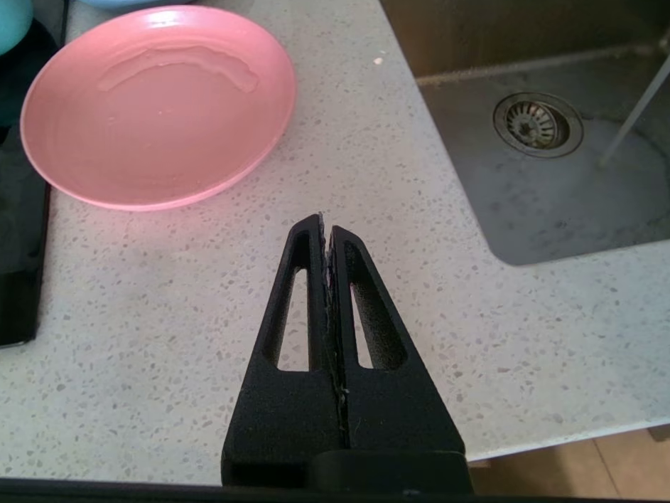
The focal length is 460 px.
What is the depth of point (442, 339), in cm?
26.9
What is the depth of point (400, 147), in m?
0.329
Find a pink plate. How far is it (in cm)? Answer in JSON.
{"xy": [159, 104], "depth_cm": 37.2}
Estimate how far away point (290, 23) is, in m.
0.401
